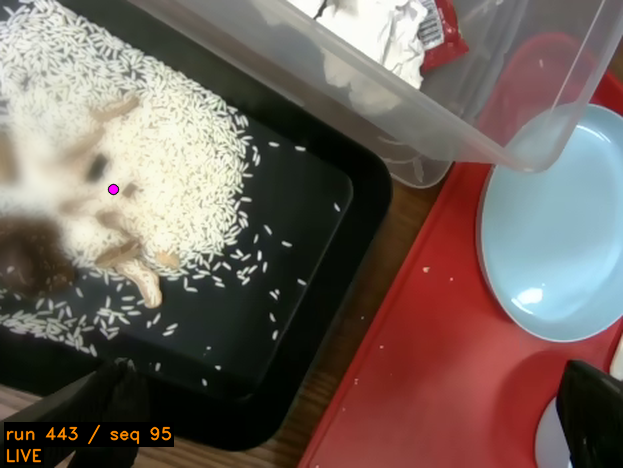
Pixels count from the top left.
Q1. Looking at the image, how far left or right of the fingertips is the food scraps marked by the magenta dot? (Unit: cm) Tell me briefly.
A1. Approximately 13.1 cm to the left.

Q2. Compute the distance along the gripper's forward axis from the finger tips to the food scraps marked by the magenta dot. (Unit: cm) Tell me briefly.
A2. About 15.0 cm.

